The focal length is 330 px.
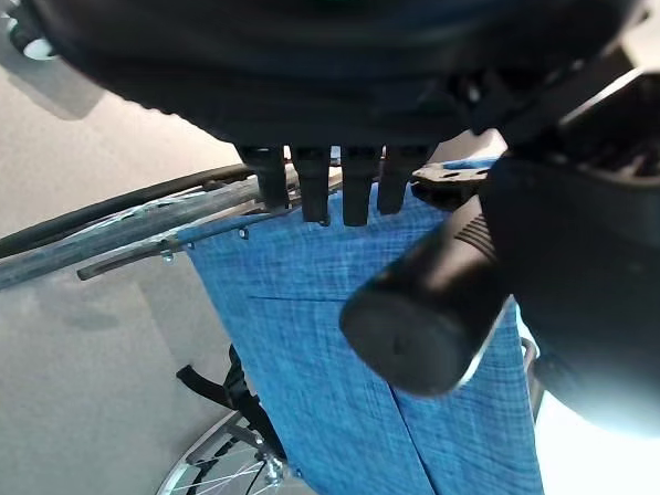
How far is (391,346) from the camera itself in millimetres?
91

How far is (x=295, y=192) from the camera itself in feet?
0.69

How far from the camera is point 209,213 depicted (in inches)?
9.32

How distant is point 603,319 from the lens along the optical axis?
5.9cm

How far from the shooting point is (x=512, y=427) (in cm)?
18.9

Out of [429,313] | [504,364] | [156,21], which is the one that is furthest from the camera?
[504,364]

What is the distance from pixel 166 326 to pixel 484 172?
695mm

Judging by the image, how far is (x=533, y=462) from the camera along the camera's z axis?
18.9cm

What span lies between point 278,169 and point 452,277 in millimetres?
68

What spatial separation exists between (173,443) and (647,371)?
820 millimetres

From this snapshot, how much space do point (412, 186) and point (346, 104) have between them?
106 mm

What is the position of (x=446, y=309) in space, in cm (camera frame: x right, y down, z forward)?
(2.9, 1.5, 8.1)

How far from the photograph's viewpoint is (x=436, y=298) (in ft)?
0.27

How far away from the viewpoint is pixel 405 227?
0.17 metres

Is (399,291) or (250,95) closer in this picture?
(250,95)

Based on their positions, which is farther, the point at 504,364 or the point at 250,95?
the point at 504,364

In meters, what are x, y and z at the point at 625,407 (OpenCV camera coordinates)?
(0.058, 0.032, 0.062)

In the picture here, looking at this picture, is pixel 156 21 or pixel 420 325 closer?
pixel 156 21

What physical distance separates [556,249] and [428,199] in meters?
0.10

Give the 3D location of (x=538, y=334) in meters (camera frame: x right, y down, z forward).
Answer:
(0.047, 0.020, 0.073)

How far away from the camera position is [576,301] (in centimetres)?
6.1

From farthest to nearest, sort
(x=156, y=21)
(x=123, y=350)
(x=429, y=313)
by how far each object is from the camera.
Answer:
(x=123, y=350), (x=429, y=313), (x=156, y=21)

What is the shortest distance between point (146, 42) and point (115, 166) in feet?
2.31
